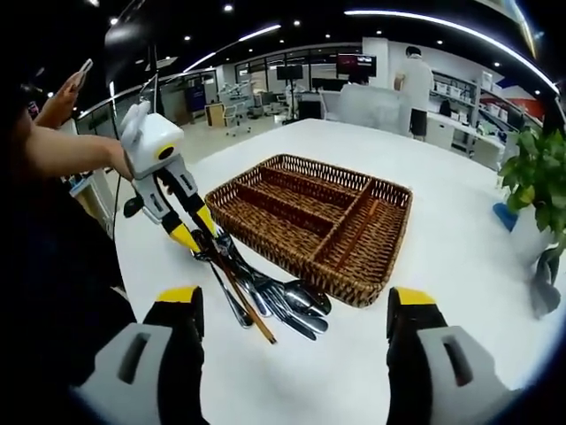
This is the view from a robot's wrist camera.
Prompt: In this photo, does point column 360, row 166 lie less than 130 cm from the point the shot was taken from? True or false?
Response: true

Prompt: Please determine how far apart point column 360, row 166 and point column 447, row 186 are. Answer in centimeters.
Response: Close to 32.3 cm.

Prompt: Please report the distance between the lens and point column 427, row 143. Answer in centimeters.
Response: Its depth is about 79.1 cm.

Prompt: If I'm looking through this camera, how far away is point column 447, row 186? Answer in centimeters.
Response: Looks like 46.4 cm.

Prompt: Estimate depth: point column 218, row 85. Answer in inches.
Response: 202.3 in.

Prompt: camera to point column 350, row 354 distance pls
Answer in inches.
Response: Around 6.4 in.

